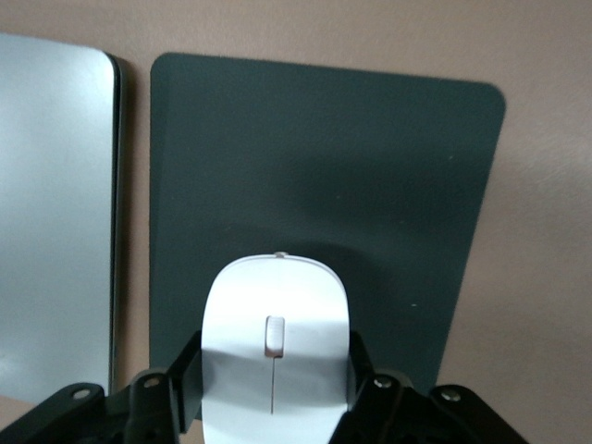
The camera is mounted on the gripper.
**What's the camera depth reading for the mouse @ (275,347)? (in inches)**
I'd say 5.1 inches.

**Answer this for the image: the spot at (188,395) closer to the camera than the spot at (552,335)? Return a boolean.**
true

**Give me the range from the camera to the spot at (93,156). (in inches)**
That's 6.9 inches.

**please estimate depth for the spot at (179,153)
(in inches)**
Roughly 7.0 inches.

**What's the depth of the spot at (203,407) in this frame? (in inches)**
The depth is 5.4 inches.

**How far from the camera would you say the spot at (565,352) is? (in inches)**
Approximately 6.9 inches.

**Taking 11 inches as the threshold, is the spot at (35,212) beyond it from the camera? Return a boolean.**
false

